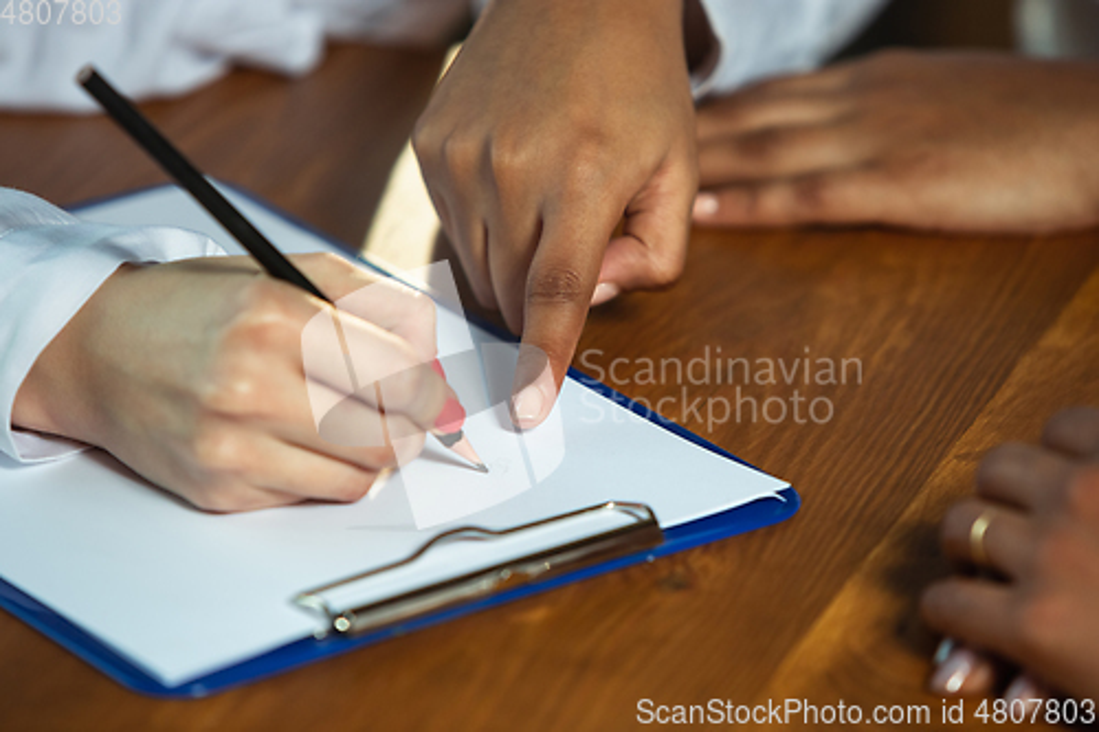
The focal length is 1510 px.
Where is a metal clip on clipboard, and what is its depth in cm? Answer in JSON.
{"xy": [489, 577], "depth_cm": 45.3}
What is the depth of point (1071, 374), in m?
0.561
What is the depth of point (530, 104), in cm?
58.9
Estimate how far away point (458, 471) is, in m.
0.505
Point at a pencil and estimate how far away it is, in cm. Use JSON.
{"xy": [236, 225], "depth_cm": 46.1}
